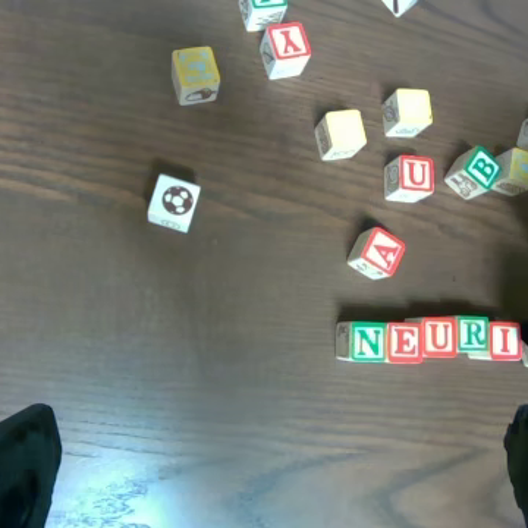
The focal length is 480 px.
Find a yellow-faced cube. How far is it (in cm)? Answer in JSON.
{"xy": [339, 131], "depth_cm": 37.5}
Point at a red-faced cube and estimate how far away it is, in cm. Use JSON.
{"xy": [411, 169], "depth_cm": 38.8}
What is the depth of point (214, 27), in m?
0.394
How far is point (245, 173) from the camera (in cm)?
38.3
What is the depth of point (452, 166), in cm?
42.3
